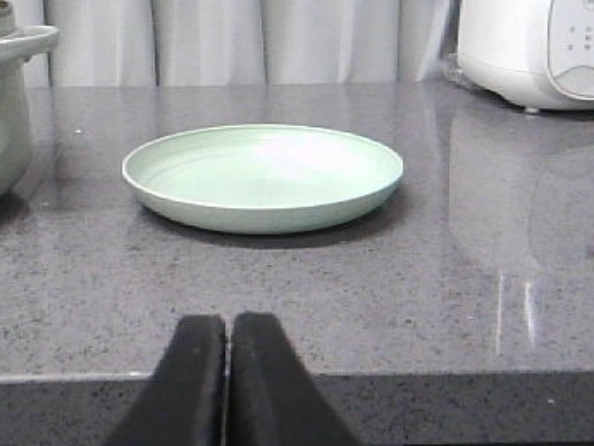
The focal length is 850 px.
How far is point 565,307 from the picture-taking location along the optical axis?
0.463m

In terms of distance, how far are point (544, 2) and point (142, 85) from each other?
452 mm

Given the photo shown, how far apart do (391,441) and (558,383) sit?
0.265ft

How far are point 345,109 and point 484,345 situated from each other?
48.0 cm

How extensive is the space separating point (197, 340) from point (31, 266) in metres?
0.416

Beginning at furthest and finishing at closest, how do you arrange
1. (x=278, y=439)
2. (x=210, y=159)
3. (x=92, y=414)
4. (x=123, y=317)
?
1. (x=210, y=159)
2. (x=123, y=317)
3. (x=92, y=414)
4. (x=278, y=439)

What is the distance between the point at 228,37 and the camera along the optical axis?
0.970 metres

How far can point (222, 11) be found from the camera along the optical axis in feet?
3.143

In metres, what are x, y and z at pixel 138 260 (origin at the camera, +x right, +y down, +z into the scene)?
(-0.095, 0.023, 0.505)

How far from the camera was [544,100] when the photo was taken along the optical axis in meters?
0.830

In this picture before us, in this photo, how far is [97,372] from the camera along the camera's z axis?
389mm

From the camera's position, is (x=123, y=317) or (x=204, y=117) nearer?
(x=123, y=317)

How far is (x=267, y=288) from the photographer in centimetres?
47.3

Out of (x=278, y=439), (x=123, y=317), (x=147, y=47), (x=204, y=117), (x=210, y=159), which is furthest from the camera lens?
(x=147, y=47)

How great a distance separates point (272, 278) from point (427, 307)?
8.7 centimetres

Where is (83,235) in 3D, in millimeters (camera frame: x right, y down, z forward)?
(-138, 8, 544)

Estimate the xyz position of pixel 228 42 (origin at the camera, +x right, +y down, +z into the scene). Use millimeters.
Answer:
(-80, -209, 972)

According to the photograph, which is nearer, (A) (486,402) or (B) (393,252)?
(A) (486,402)

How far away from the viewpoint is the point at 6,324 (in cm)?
43.0

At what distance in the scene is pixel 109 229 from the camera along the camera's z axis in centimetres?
55.1

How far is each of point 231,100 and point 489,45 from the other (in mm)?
271

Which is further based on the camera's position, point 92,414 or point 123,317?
point 123,317

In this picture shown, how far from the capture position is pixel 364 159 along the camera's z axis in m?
0.640
